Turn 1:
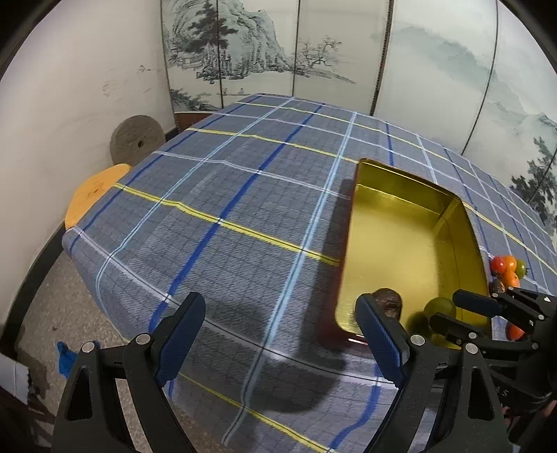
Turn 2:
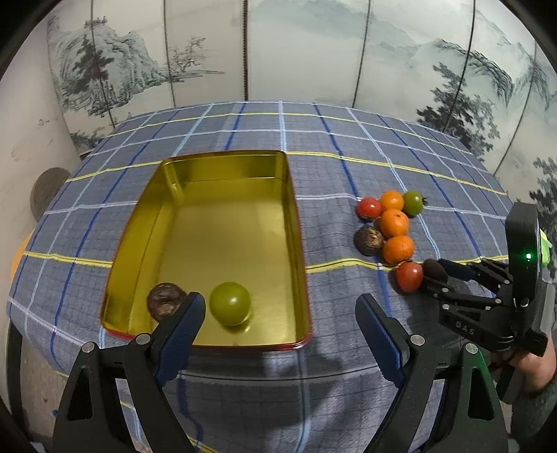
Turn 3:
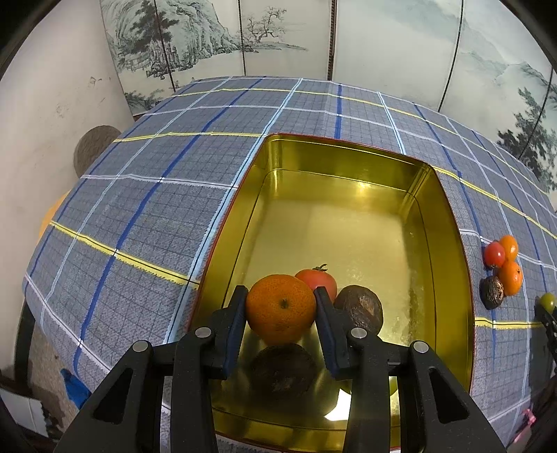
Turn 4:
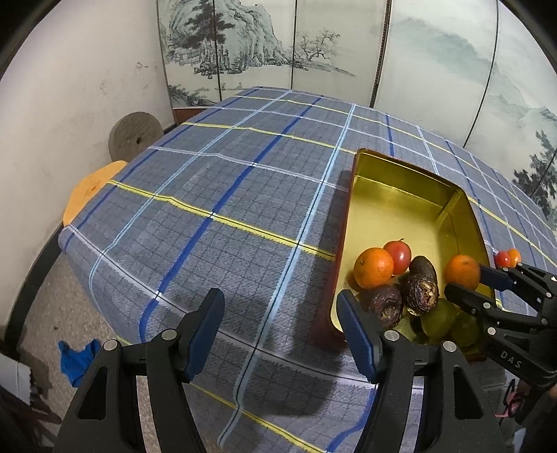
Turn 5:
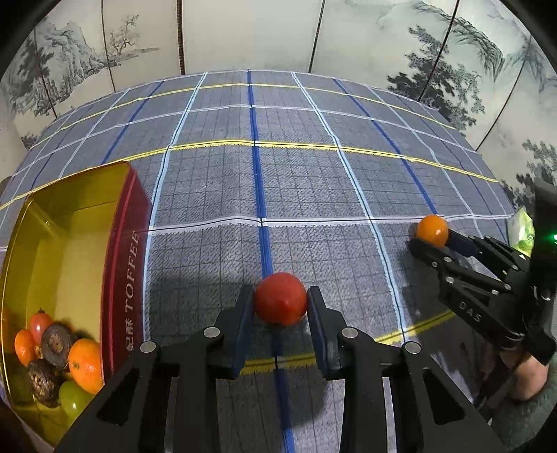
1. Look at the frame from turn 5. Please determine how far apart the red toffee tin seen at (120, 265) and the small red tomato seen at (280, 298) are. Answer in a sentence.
The real-world distance between the red toffee tin seen at (120, 265) and the small red tomato seen at (280, 298) is approximately 4.0in.
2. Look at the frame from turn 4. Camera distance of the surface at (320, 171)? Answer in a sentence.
Relative to the camera, the surface at (320, 171) sits at a depth of 11.4in.
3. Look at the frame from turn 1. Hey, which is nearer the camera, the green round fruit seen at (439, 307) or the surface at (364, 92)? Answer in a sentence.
Comparing the green round fruit seen at (439, 307) with the surface at (364, 92), the nearer to the camera is the green round fruit seen at (439, 307).
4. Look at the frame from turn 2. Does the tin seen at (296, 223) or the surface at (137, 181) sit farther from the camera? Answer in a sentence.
Of the tin seen at (296, 223) and the surface at (137, 181), the one sitting further away is the surface at (137, 181).
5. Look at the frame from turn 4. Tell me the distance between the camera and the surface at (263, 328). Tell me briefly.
The surface at (263, 328) appears at a camera distance of 6.3in.
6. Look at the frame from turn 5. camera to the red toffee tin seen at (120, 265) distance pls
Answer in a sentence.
Relative to the camera, the red toffee tin seen at (120, 265) sits at a depth of 4.2in.
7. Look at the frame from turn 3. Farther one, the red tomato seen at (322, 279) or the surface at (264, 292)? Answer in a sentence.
Of the red tomato seen at (322, 279) and the surface at (264, 292), the more remote from the camera is the red tomato seen at (322, 279).
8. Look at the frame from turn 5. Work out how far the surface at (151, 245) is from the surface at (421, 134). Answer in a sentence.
The surface at (421, 134) lies at a distance from the surface at (151, 245) of about 19.0in.
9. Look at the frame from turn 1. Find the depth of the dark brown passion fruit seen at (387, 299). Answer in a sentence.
The distance between the camera and the dark brown passion fruit seen at (387, 299) comes out to 6.2in.
